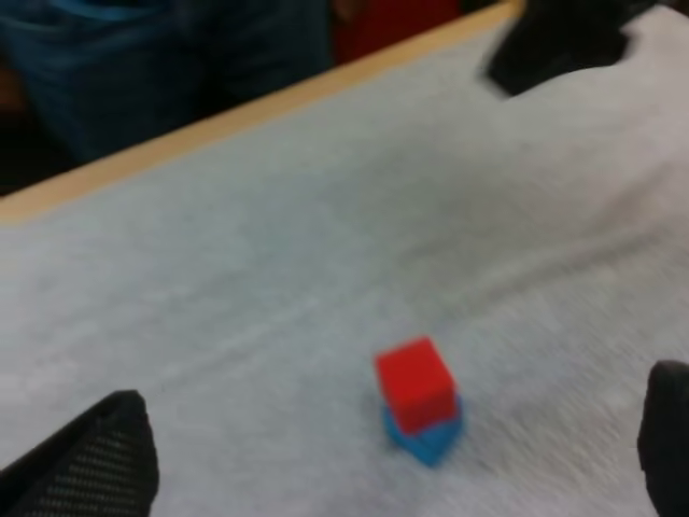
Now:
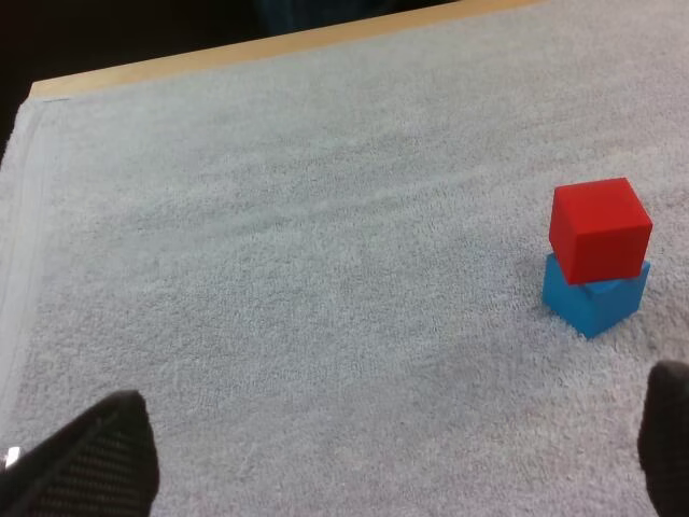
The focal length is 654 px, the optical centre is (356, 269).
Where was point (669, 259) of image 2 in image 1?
[482, 368]
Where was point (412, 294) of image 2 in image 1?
[271, 450]
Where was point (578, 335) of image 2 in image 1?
[423, 466]
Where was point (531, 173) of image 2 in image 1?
[355, 290]
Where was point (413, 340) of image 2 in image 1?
[281, 503]
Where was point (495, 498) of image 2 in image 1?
out of view
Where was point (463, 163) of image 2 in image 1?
[293, 286]
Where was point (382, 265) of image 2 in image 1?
[237, 421]
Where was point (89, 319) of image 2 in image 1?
out of view
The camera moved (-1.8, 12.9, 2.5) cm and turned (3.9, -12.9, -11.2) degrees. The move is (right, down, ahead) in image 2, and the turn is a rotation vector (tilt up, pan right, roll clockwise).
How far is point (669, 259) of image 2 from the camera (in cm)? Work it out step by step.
Same point in image 1: (482, 368)
Lens distortion: small
Corrected for the turn = (482, 368) rotated by (-3.9, 12.9, 11.2) degrees = (618, 462)
Disparity in y = 462 − 259 = 203 px
Pixels from centre = 462 − 269 = 193 px
Depth = (focal length × move down − pixels from centre × move ahead) / disparity = (654 × 12.9 − 193 × 2.5) / 203 = (8436.6 − 482.5) / 203 = 7954.1 / 203 = 39.2 cm
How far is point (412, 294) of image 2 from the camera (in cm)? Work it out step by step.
Same point in image 1: (271, 450)
Lens distortion: small
Corrected for the turn = (271, 450) rotated by (-3.9, 12.9, 11.2) degrees = (379, 491)
Disparity in y = 491 − 294 = 197 px
Pixels from centre = 491 − 269 = 222 px
Depth = (focal length × move down − pixels from centre × move ahead) / disparity = (654 × 12.9 − 222 × 2.5) / 197 = (8436.6 − 555) / 197 = 7881.6 / 197 = 40.0 cm
